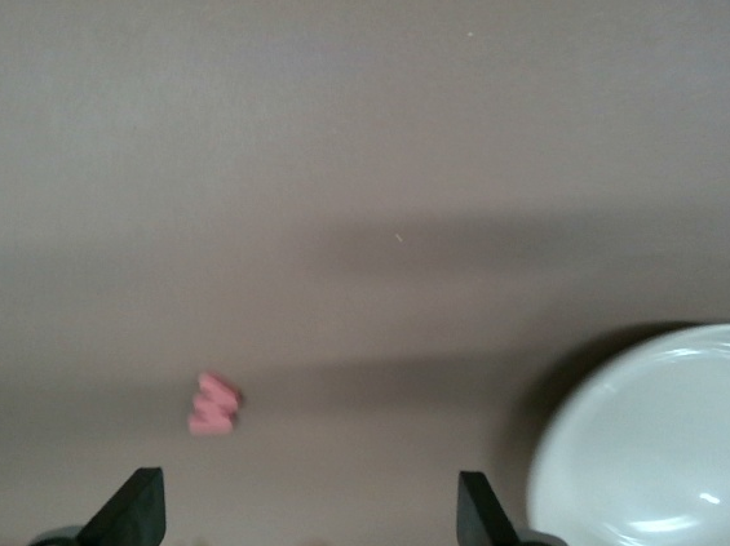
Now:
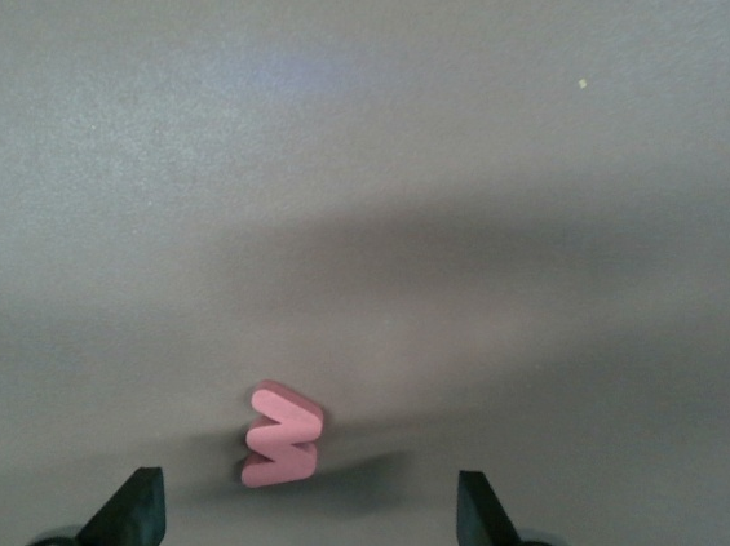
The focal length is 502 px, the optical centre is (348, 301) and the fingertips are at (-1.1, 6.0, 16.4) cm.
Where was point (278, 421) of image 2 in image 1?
[212, 397]
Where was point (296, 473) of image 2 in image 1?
[221, 430]
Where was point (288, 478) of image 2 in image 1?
[216, 433]
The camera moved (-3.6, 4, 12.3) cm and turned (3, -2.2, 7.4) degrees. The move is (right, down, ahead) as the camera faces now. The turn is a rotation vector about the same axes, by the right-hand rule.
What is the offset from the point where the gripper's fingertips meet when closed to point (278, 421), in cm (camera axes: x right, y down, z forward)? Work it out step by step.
Match in image 1: (212, 397)
Lens distortion: small, but the parallax is too slight for a reliable depth
Depth by eye: about 16.9 cm
Right of the camera = (x - centre x) * depth / focal length = (278 - 348) * 16.9 / 502 = -2.4 cm
Down from the camera = (y - centre y) * depth / focal length = (421 - 301) * 16.9 / 502 = 4.0 cm
Offset = (right, down, depth) - fingertips = (-2.4, 4.0, 16.9) - (-1.1, 6.0, 16.4) = (-1.3, -2.0, 0.5) cm
If I closed now, would that point be between the fingertips? no
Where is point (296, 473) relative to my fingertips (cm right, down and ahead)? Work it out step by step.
Match in image 1: (221, 430)
Lens distortion: small, but the parallax is too slight for a reliable depth
Depth by eye: about 17.0 cm
Right of the camera = (x - centre x) * depth / focal length = (296 - 348) * 17.0 / 502 = -1.8 cm
Down from the camera = (y - centre y) * depth / focal length = (473 - 301) * 17.0 / 502 = 5.8 cm
Offset = (right, down, depth) - fingertips = (-1.8, 5.8, 17.0) - (-1.1, 6.0, 16.4) = (-0.7, -0.2, 0.6) cm
If I closed now, would that point be between the fingertips? maybe
